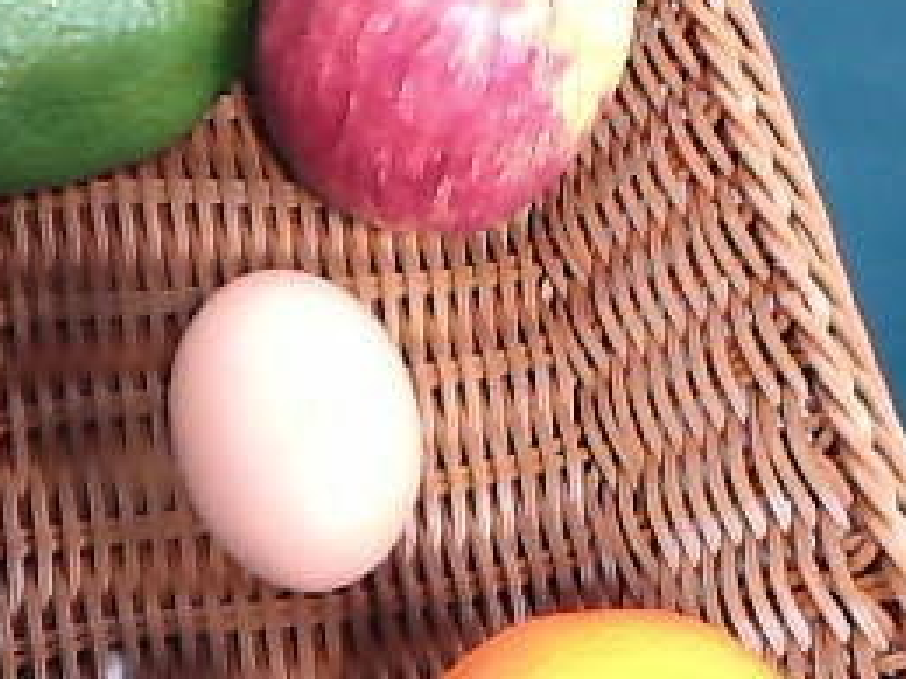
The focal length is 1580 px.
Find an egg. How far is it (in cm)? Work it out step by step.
Position in the image: (295, 414)
Edges: (295, 271), (295, 589)
Span in the image = 589 − 271 = 318 px
Physical span ≈ 5.6 cm
Distance = focal length × physical span ÷ span in the image = 1580 × 5.6 ÷ 318 = 27.8 cm
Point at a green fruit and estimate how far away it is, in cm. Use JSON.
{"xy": [36, 22], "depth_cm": 27.3}
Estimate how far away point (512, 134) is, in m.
0.287
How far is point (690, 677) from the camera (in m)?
0.244
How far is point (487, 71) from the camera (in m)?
0.277
